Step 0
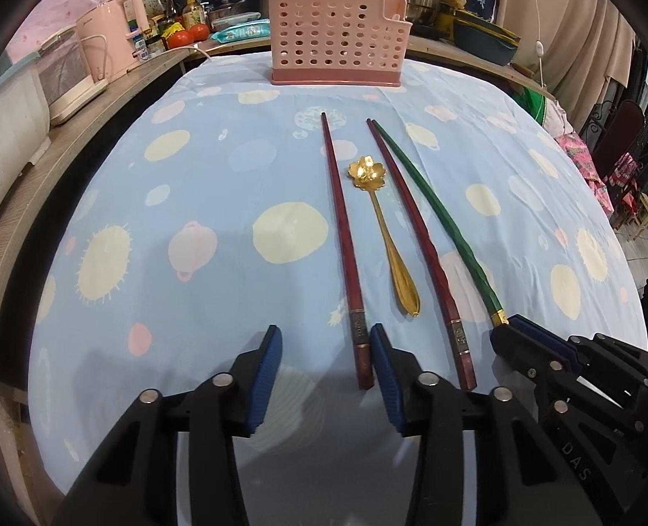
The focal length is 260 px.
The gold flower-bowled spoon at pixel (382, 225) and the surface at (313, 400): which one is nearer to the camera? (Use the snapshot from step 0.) surface at (313, 400)
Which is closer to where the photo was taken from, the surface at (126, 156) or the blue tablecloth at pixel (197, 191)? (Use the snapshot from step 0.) blue tablecloth at pixel (197, 191)
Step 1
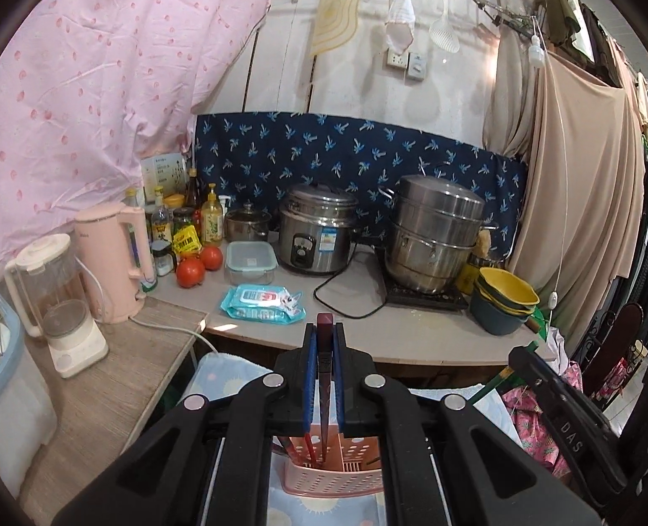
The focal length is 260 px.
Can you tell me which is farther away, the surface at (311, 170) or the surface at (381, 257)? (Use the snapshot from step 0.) surface at (311, 170)
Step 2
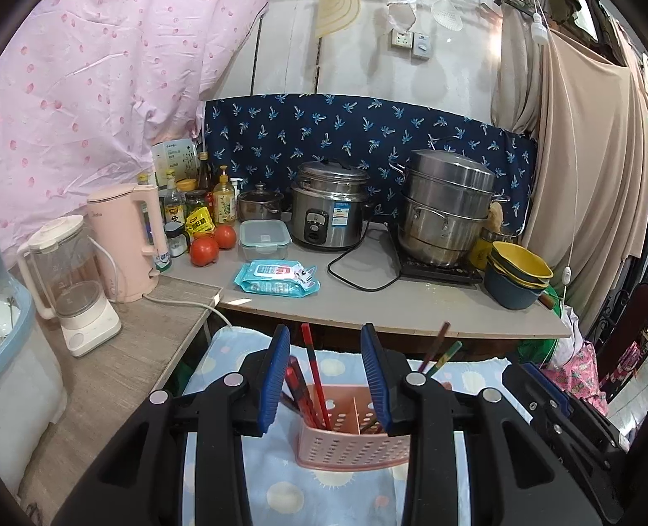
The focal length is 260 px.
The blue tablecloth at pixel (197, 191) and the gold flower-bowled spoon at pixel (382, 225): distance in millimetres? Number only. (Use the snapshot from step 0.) 137
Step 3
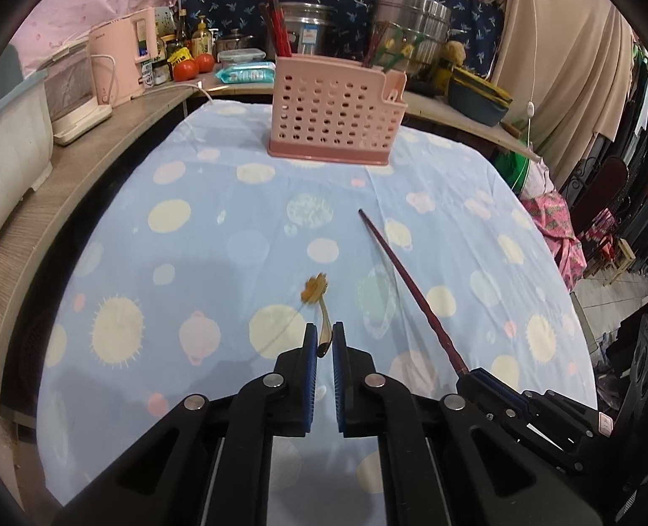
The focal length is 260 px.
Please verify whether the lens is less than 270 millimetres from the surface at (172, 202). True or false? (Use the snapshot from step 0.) True
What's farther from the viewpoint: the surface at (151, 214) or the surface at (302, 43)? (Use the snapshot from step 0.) surface at (302, 43)
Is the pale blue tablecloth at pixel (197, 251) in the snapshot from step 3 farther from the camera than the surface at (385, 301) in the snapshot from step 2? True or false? False
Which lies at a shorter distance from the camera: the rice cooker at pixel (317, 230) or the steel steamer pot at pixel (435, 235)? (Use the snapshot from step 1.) steel steamer pot
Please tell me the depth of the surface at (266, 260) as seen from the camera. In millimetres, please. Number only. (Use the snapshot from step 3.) 232
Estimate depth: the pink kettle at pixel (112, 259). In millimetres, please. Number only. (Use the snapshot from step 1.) 389
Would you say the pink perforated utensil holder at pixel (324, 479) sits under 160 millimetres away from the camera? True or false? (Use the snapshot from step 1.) False
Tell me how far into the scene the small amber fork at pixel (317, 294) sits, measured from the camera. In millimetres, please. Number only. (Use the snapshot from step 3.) 218
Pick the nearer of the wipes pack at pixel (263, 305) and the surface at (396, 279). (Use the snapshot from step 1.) wipes pack at pixel (263, 305)
